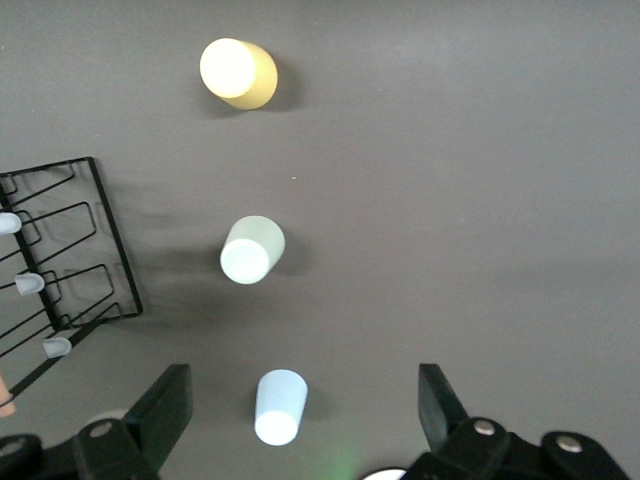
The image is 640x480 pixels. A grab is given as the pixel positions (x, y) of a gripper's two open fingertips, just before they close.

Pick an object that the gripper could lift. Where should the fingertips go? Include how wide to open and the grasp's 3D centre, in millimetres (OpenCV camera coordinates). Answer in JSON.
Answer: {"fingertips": [[223, 109], [255, 37]], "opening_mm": 81, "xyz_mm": [-89, -180, 414]}

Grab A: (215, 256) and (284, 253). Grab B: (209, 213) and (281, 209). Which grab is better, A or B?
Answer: A

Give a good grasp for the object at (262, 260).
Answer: [[221, 235], [279, 265]]

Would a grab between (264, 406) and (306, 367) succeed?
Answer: No

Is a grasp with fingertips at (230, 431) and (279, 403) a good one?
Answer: No

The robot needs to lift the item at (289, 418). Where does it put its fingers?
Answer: [[249, 407], [308, 414]]

